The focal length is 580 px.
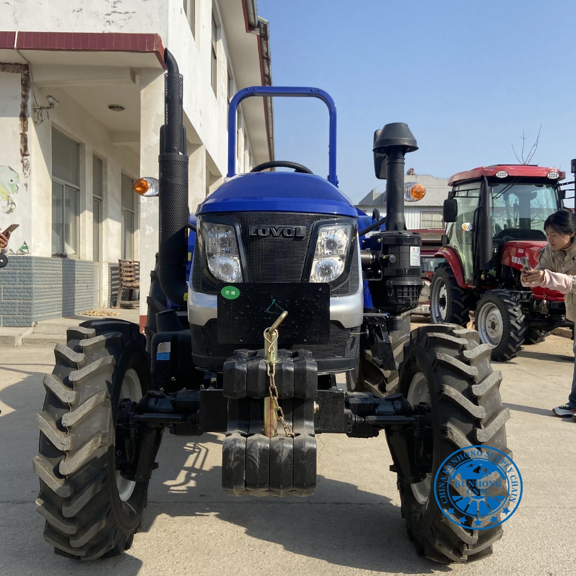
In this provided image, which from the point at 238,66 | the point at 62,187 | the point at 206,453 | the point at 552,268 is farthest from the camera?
the point at 238,66

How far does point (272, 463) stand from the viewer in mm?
2083

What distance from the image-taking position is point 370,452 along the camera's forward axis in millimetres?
4166

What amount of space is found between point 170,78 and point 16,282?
6264 mm

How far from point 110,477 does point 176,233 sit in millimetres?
1493

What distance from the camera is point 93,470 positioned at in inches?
92.5

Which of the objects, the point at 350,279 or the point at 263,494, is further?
the point at 350,279

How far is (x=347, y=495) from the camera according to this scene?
132 inches

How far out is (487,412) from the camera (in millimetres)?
2462

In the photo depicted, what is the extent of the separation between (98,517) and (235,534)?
75 cm

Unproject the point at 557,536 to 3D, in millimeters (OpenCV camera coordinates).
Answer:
(1327, 1220, 2859)

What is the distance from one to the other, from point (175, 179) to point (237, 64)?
15907 mm

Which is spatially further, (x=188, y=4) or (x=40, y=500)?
(x=188, y=4)

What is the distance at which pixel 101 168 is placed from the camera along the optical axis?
13.1 metres

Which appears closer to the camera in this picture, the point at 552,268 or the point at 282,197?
the point at 282,197

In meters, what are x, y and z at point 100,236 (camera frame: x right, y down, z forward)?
(-4.18, -1.15, 12.94)

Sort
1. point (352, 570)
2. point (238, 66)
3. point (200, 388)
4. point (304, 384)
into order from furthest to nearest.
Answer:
point (238, 66), point (200, 388), point (352, 570), point (304, 384)

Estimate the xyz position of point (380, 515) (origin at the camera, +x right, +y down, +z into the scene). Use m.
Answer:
(0.49, 1.21, 3.09)

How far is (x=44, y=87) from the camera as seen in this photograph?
9.03m

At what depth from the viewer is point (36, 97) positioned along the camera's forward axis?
8895mm

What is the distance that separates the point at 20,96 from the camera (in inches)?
342

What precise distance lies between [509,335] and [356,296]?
220 inches

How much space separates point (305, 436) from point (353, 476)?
169 centimetres
